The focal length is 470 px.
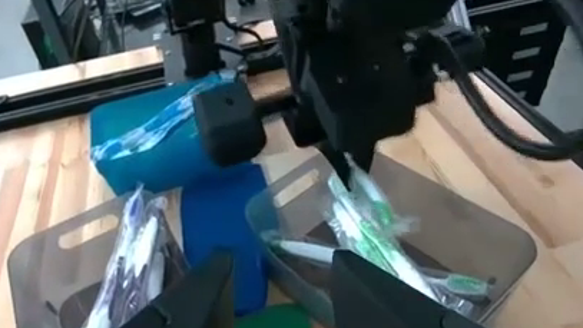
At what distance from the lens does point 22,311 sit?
0.34 meters

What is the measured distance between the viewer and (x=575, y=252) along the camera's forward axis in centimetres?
43.5

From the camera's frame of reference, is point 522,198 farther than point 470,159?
No

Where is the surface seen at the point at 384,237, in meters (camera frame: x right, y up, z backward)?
(0.076, -0.061, -0.390)

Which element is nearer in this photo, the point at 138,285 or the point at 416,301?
the point at 416,301

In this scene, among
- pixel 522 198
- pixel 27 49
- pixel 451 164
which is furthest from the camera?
pixel 27 49

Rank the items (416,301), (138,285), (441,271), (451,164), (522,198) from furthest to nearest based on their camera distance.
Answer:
(451,164)
(522,198)
(441,271)
(138,285)
(416,301)

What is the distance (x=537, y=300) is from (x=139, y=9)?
2.70m

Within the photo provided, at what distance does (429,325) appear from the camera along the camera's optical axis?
6.9 centimetres

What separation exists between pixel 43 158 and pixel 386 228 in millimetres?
478

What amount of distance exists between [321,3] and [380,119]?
0.07 meters

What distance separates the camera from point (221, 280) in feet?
0.28

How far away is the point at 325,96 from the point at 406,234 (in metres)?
0.25

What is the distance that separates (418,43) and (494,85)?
405mm

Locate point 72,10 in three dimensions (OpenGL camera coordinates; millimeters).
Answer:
(-907, 634, -1878)

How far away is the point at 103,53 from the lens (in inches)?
89.67

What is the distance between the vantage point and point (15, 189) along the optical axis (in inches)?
22.30

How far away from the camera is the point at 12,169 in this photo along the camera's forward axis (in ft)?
1.97

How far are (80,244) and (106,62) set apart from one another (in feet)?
1.64

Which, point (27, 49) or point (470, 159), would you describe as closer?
point (470, 159)

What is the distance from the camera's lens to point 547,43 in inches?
32.99

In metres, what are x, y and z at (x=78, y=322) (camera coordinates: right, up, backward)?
(-0.199, -0.148, -0.405)

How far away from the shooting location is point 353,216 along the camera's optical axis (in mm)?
425
